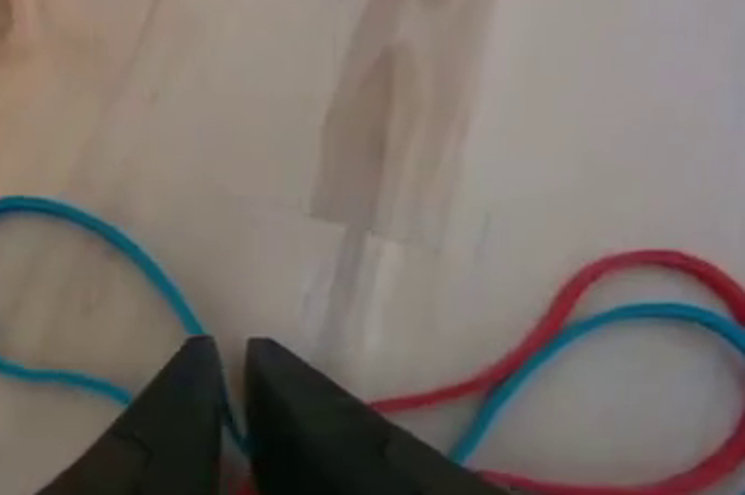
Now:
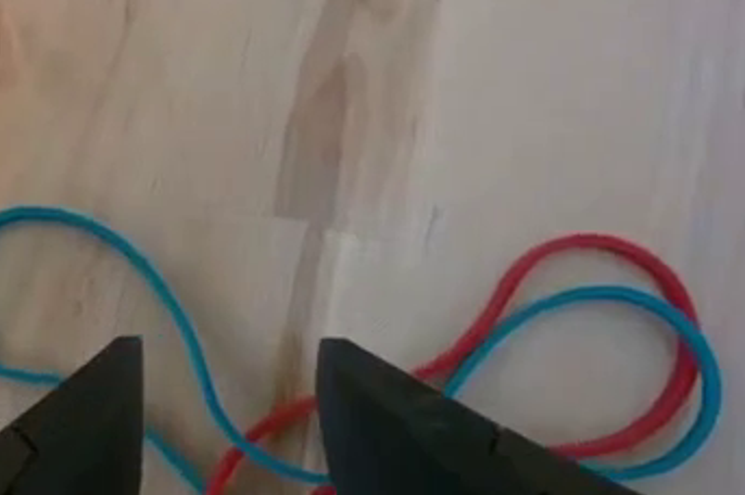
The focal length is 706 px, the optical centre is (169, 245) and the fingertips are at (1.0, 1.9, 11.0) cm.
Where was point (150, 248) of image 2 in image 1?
[161, 246]
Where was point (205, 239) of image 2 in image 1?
[233, 239]
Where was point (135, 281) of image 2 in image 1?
[148, 280]
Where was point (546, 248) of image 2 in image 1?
[607, 263]
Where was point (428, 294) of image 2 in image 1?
[476, 306]
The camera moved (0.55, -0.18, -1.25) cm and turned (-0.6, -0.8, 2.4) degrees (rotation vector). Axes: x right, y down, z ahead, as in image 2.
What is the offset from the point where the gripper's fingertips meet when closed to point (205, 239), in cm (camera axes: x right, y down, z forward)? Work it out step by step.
Same point in image 1: (233, 239)
Lens distortion: small
With the camera's turn undone = (233, 239) rotated by (0.6, 0.8, -2.4) degrees = (242, 229)
Parallax in x = 242 - 205 = 37 px
Pixels from centre = 242 - 169 = 73 px
Depth = (focal length · move right - pixels from centre · move ahead) / parallax = (706 · 0.55 - 73 · (-1.25)) / 37 = (388.3 - (-91.25)) / 37 = 479.55 / 37 = 13.0 cm
Right of the camera = (x - centre x) · depth / focal length = (205 - 169) · 13.0 / 706 = 0.7 cm
Down from the camera = (y - centre y) · depth / focal length = (239 - 245) · 13.0 / 706 = -0.1 cm
From the fingertips = (right, down, depth) - fingertips = (0.7, -0.1, 13.0) - (1.0, 1.9, 11.0) = (-0.3, -2.0, 2.0) cm
If I closed now, would that point be between the fingertips? no
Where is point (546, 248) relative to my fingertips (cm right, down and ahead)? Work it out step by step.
Same point in image 1: (607, 263)
Lens distortion: small
With the camera's turn undone = (607, 263) rotated by (0.6, 0.8, -2.4) degrees = (621, 237)
Parallax in x = 621 - 546 = 75 px
Pixels from centre = 621 - 169 = 452 px
Depth = (focal length · move right - pixels from centre · move ahead) / parallax = (706 · 0.55 - 452 · (-1.25)) / 75 = (388.3 - (-565)) / 75 = 953.3 / 75 = 12.7 cm
Right of the camera = (x - centre x) · depth / focal length = (546 - 169) · 12.7 / 706 = 6.8 cm
Down from the camera = (y - centre y) · depth / focal length = (248 - 245) · 12.7 / 706 = 0.1 cm
From the fingertips = (right, down, depth) - fingertips = (6.8, 0.1, 12.7) - (1.0, 1.9, 11.0) = (5.8, -1.8, 1.7) cm
If I closed now, would that point be between the fingertips? no
